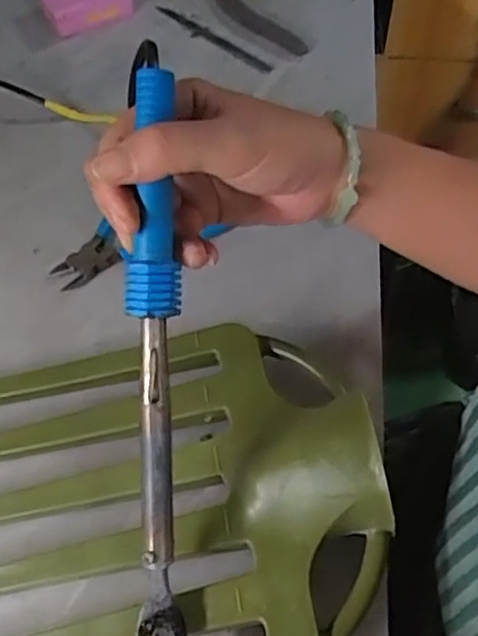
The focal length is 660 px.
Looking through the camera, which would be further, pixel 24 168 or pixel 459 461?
pixel 24 168

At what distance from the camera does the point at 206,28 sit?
0.62m

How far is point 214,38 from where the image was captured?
2.023 feet

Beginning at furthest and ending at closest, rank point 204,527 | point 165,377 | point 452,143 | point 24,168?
point 452,143
point 24,168
point 204,527
point 165,377

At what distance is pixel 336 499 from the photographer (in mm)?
335

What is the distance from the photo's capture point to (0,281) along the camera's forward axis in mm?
493

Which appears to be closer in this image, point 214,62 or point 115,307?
point 115,307

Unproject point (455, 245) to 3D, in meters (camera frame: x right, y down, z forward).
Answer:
(0.131, -0.044, 0.390)

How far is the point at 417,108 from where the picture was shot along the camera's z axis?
890 mm

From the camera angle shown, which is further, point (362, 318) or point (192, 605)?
point (362, 318)

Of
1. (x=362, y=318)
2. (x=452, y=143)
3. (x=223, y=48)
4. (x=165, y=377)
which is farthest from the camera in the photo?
(x=452, y=143)

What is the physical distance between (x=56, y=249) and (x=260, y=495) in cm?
24.9

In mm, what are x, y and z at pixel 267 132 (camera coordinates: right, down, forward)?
(14, -86, 307)

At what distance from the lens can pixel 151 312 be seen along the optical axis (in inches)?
11.92

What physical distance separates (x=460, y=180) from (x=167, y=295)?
183mm

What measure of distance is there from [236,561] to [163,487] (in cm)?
9.0

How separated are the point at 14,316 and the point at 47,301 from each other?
2.5 centimetres

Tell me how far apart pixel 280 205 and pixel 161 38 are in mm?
368

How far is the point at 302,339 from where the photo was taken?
17.70 inches

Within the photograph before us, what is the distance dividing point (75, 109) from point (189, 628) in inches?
16.58

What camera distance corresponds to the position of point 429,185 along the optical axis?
14.08 inches

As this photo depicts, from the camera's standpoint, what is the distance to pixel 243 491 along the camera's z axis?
1.169 ft

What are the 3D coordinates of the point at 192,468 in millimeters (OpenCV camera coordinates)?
(-25, 84, 371)
